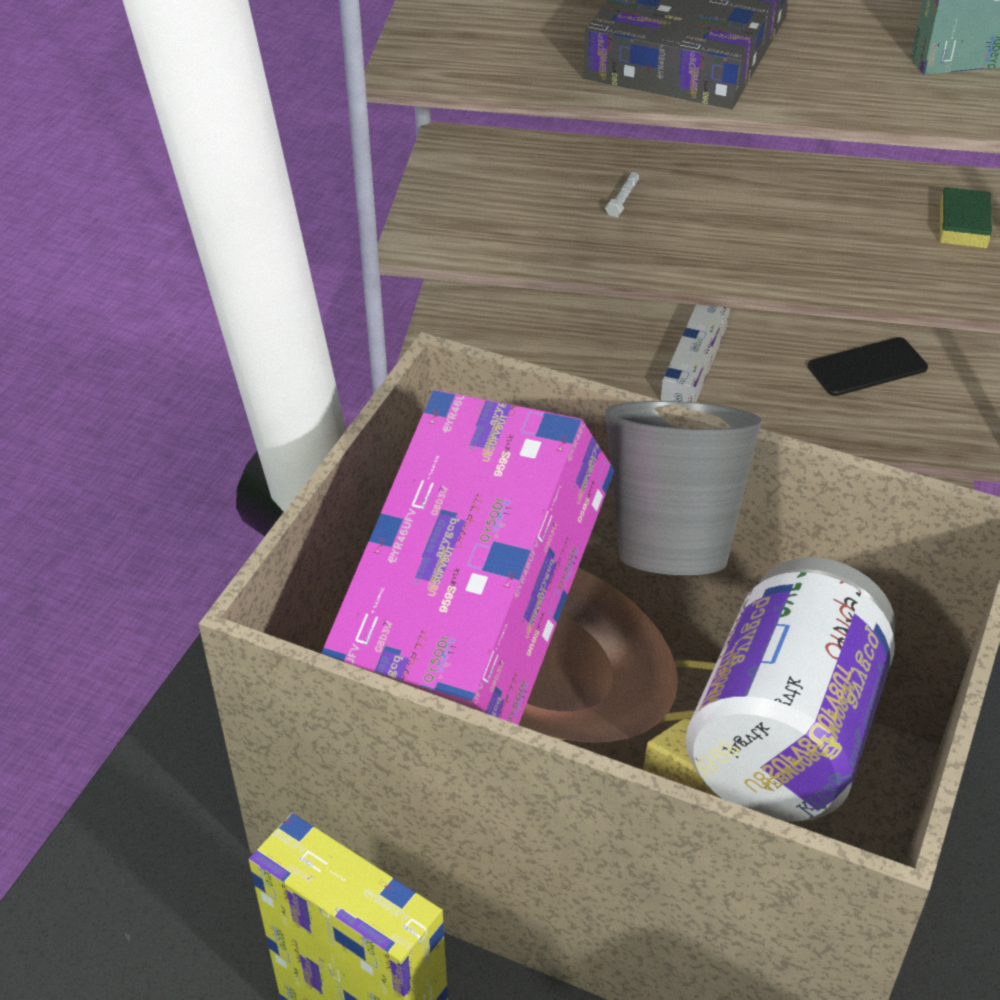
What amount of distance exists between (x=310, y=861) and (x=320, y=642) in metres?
0.205

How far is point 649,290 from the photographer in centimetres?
174.6

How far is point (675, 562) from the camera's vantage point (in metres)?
0.852

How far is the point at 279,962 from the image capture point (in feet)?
2.667

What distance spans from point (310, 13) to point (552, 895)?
8.816 feet

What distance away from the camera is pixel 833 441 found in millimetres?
1900

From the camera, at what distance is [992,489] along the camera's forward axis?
7.155ft

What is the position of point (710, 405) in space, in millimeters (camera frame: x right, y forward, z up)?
(124, 900, 56)

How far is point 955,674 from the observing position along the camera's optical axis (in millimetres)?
945

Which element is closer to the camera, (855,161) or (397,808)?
(397,808)

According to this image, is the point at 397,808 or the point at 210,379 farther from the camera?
the point at 210,379

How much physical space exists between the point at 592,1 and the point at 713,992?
1.258m

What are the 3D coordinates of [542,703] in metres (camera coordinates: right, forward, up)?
(0.024, 0.859, -0.115)

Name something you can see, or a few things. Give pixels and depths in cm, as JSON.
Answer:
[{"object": "jar", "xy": [795, 691], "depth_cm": 75.8}]

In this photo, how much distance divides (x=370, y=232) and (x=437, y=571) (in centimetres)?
102.0

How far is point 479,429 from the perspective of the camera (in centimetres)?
81.5

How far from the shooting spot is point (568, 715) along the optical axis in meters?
0.853

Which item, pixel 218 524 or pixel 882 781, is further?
pixel 218 524
